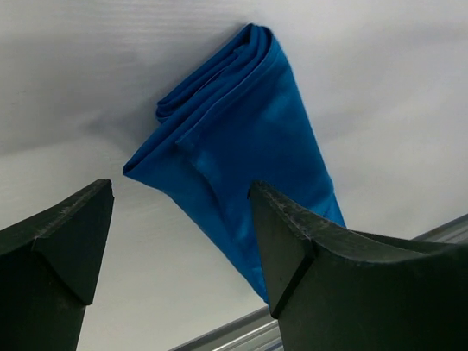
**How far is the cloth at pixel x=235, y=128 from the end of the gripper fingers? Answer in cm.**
5.4 cm in a straight line.

